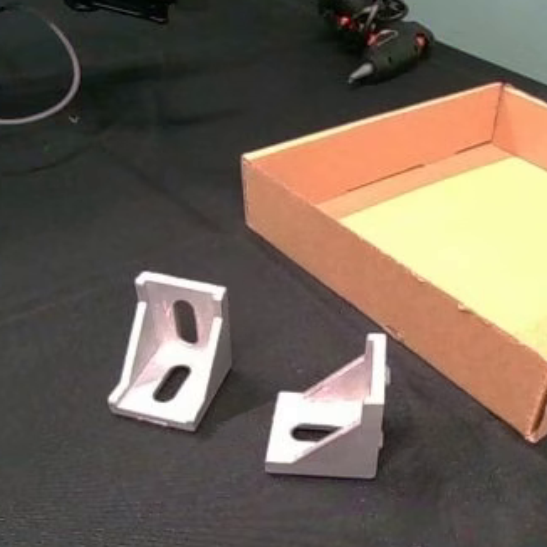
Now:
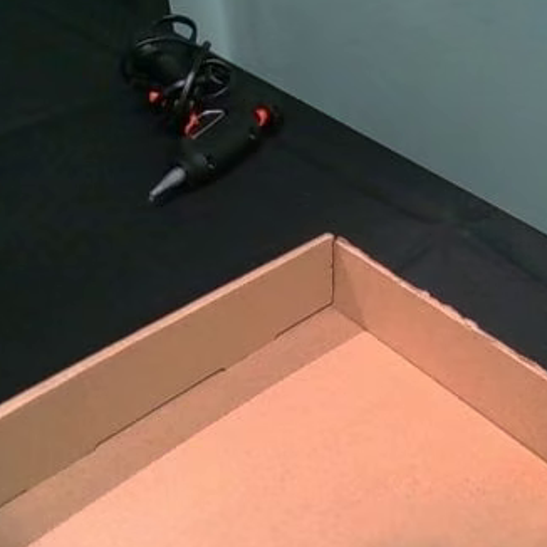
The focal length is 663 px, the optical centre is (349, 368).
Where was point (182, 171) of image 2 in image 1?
[371, 65]
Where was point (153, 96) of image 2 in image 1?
[344, 20]
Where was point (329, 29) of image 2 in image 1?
[435, 25]
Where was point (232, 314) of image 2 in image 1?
[435, 123]
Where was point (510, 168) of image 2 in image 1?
out of view
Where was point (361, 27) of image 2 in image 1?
[464, 22]
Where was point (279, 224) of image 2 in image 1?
hidden
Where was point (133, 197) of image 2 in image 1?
[332, 84]
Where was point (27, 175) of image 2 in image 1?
[252, 68]
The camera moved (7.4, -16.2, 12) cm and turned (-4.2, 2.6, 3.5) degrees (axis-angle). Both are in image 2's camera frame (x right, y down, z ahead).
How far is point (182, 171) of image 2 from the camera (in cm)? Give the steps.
Match in image 1: (371, 65)
Lens distortion: small
Without the rotation = (371, 65) rotated by (4.2, -2.6, -3.5) degrees = (320, 4)
Shift in y = 4 - 171 = -167 px
Pixels from centre = 4 - 368 = -364 px
Depth = (focal length * move down - pixels from centre * move ahead) / shift = (663 * (-16.2) - (-364) * 12) / (-167) = (-10740.6 - (-4368)) / (-167) = -6372.6 / (-167) = 38.2 cm
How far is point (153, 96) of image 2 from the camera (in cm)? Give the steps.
Match in image 1: (344, 20)
Lens distortion: small
Without the rotation = (344, 20) rotated by (4.2, -2.6, -3.5) degrees = (289, -43)
Shift in y = -43 - 96 = -139 px
Pixels from centre = -43 - 368 = -411 px
Depth = (focal length * move down - pixels from centre * move ahead) / shift = (663 * (-16.2) - (-411) * 12) / (-139) = (-10740.6 - (-4932)) / (-139) = -5808.6 / (-139) = 41.8 cm
